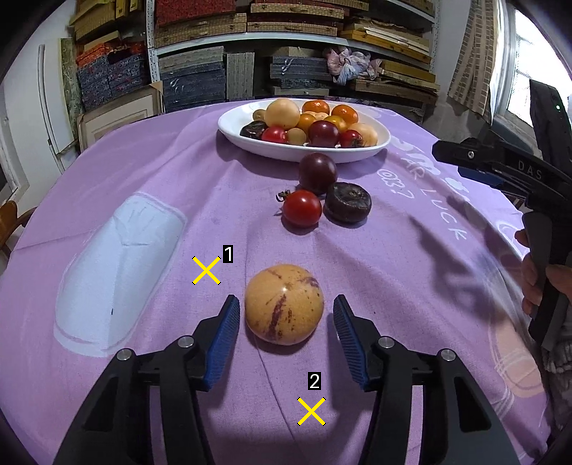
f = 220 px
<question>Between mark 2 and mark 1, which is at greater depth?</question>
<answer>mark 1</answer>
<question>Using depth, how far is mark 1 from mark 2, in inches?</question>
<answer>4.5 inches</answer>
